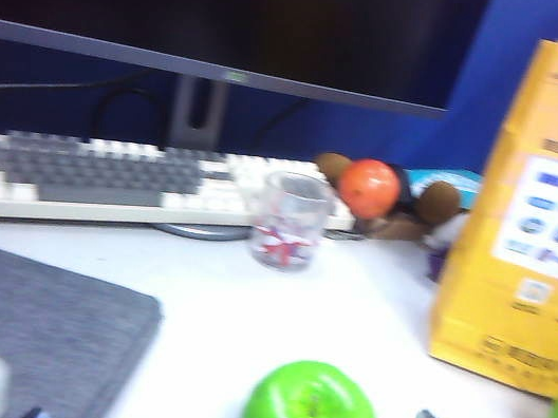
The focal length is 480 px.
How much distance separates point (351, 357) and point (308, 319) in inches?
2.21

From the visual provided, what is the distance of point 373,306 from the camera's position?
1.616ft

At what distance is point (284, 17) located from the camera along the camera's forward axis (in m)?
0.51

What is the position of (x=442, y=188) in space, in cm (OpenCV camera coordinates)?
(22.0, -2.8, 65.1)

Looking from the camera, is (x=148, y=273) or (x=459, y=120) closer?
(x=148, y=273)

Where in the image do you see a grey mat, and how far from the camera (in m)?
[25,329], 0.311 m

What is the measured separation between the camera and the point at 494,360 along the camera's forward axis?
0.41 m

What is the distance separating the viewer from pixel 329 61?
0.56 m

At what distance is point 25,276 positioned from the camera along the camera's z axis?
0.36 meters

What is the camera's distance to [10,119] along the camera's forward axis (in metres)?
0.58

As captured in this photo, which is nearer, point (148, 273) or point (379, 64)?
point (148, 273)

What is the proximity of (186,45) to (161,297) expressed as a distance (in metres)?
0.25

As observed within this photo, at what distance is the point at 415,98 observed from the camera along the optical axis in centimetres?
63.0

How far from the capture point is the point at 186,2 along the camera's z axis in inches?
18.39

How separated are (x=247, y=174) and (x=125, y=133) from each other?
17.8cm

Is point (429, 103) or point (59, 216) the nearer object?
point (59, 216)

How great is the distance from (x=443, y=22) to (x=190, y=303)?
448 millimetres

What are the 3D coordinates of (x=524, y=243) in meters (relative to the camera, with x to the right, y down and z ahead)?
(0.188, 0.026, 0.370)
